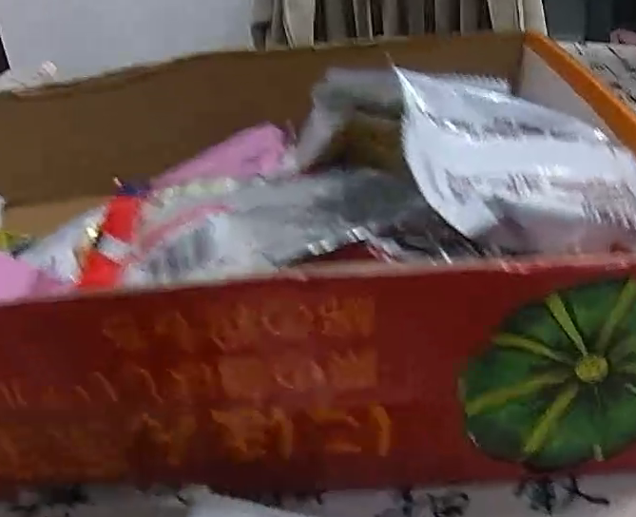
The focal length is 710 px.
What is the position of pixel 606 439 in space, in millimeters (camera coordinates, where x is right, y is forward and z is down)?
(72, 163, 43)

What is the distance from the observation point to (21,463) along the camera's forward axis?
17.4 centimetres

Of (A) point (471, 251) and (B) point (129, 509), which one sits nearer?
(A) point (471, 251)

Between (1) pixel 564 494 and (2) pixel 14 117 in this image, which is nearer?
(1) pixel 564 494

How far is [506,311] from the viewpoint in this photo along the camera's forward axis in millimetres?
143

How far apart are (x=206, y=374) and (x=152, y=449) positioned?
3.0 cm

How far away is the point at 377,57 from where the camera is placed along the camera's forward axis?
1.094 feet

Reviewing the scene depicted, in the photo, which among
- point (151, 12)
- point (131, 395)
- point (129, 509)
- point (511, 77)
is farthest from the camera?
point (151, 12)

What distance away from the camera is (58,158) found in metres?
0.367

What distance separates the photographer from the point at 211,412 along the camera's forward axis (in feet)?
0.528

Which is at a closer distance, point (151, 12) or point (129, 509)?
point (129, 509)

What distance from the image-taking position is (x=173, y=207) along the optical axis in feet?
0.692

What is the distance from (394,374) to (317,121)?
10.2cm

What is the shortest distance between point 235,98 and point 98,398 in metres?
0.220

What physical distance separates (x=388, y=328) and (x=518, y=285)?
28 mm

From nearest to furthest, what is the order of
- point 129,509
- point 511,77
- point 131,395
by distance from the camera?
1. point 131,395
2. point 129,509
3. point 511,77

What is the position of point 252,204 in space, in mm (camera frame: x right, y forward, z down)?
(-18, 191, -15)

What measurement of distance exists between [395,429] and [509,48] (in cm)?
23.4

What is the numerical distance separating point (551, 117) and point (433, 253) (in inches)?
2.51

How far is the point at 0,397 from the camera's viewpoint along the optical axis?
0.159 metres

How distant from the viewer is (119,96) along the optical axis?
350mm

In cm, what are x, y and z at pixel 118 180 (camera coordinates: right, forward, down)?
(-10.7, 37.2, -4.5)

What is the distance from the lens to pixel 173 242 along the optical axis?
18.7cm
